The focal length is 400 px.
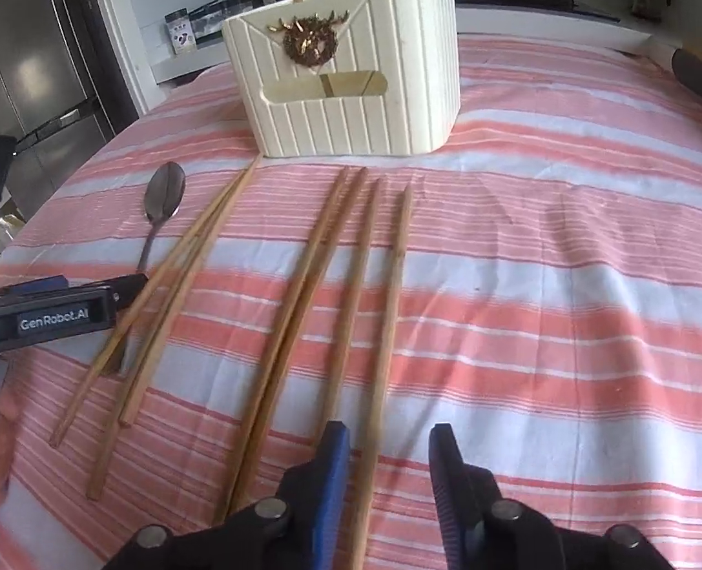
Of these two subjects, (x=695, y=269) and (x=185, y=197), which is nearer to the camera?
(x=695, y=269)

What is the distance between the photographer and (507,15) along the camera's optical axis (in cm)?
52.0

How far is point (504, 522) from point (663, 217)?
222 mm

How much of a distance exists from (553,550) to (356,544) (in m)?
0.073

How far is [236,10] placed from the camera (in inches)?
33.51

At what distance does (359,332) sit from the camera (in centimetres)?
17.0

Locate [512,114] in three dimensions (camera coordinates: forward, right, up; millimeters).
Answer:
(295, 132, 149)

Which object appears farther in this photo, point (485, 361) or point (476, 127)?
point (476, 127)

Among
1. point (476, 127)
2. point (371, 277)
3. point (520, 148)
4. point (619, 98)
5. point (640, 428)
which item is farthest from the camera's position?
point (619, 98)

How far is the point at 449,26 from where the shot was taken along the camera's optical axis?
9.67 inches

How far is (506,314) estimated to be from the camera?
0.162 meters

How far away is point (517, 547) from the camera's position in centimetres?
5.7

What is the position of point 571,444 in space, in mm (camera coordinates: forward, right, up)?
(116, 78, -55)

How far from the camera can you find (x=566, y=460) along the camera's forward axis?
0.113 metres

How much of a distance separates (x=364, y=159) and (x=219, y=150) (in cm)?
15.7

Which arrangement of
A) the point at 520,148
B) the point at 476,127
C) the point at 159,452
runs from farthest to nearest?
the point at 476,127 → the point at 520,148 → the point at 159,452

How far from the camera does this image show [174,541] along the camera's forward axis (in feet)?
0.206

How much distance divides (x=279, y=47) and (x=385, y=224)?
149mm

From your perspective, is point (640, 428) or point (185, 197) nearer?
point (640, 428)

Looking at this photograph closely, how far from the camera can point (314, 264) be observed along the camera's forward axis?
8.13 inches

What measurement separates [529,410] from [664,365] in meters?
0.067

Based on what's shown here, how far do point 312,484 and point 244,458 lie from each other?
65 mm

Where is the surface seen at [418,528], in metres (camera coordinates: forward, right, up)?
(0.109, 0.021, -0.078)
